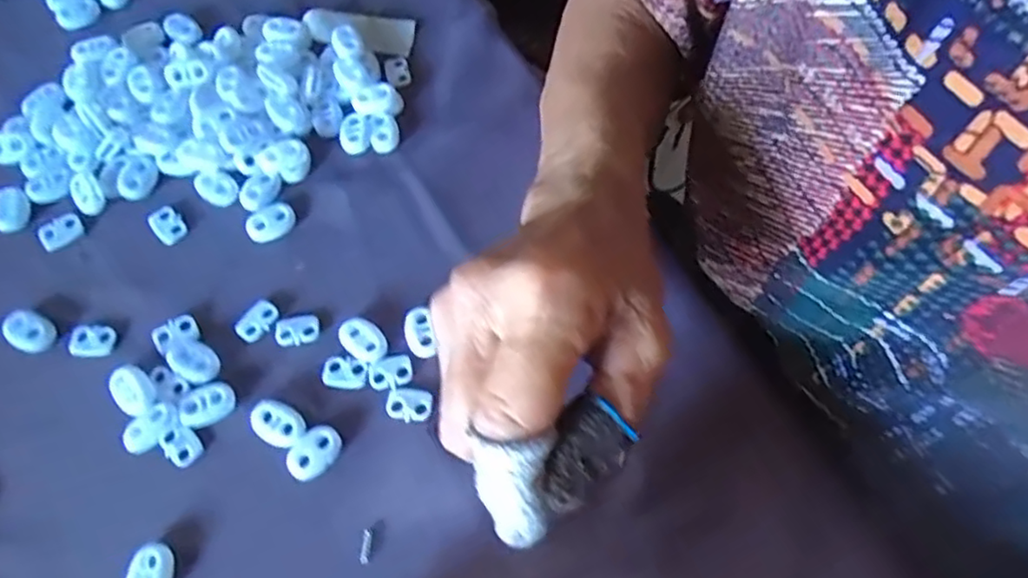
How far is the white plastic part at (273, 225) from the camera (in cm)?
29.9
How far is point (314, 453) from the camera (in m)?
0.255
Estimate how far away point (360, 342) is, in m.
0.275
